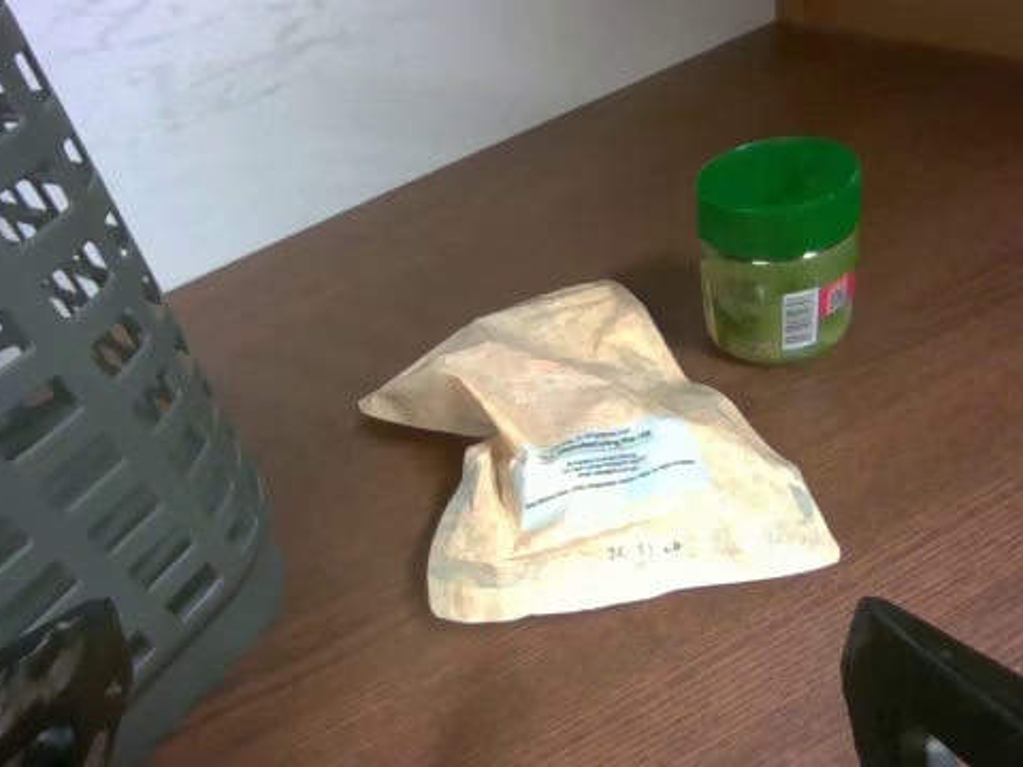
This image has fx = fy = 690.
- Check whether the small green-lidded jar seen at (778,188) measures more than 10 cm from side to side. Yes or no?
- No
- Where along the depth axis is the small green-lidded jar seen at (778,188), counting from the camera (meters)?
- Looks like 0.299 m.
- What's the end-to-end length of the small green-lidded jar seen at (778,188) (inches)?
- around 4.0 in
